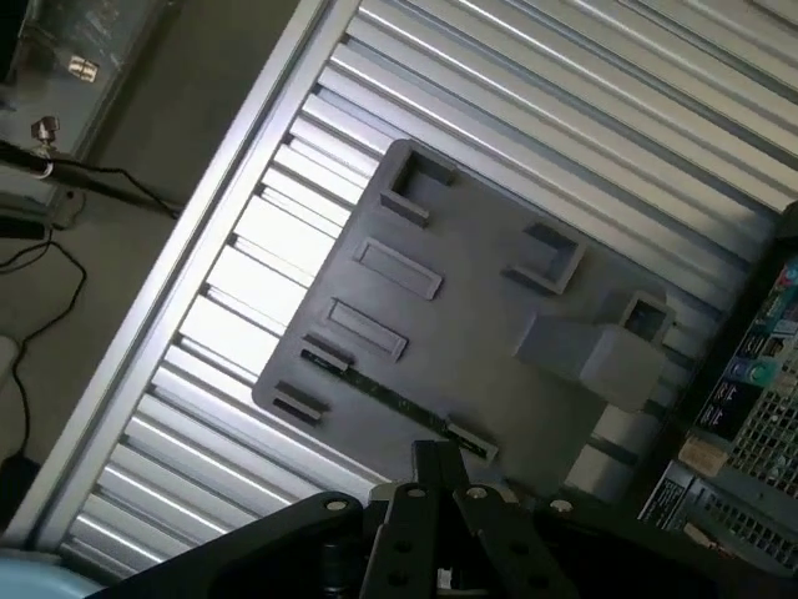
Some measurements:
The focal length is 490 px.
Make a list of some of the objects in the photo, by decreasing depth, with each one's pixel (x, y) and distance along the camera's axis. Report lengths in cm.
1. gray plastic block: [410, 327]; 33.2 cm
2. gray plastic block: [646, 316]; 31.1 cm
3. gray plastic block: [611, 362]; 19.6 cm

